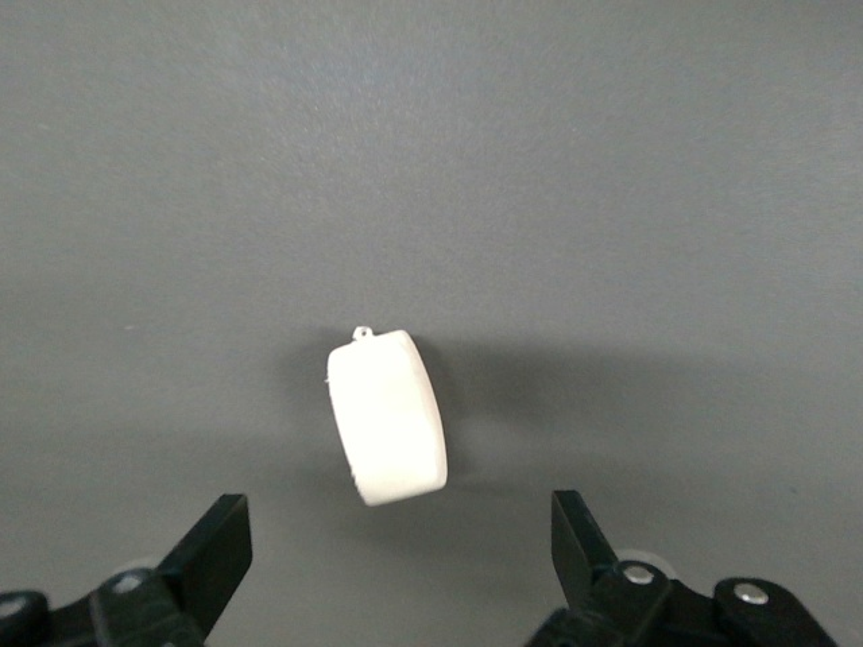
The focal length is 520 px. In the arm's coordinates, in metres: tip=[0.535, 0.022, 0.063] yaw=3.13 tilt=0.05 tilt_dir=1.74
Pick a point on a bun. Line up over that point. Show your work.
Bun: pixel (390, 418)
Going straight down, the gripper lands at: (406, 491)
Gap right in the picture ≈ -0.005 m
Gap up in the picture ≈ 0.027 m
Picture right, in the arm's axes = (cos(yaw), sin(yaw)) = (cos(3.13), sin(3.13)) = (-1.000, 0.012)
Picture up, in the arm's axes = (-sin(yaw), cos(yaw)) = (-0.012, -1.000)
Move = gap right × picture right + gap up × picture up = -0.005 × (-1.000, 0.012) + 0.027 × (-0.012, -1.000) = (0.005, -0.027) m
Target = tip + move = (0.535, 0.022) + (0.005, -0.027) = (0.540, -0.005) m
Distance to move = √(0.005² + (-0.027)²) = 0.027 m
Lined up already (within 0.02 m)? 0.027 ≥ 0.02, so no
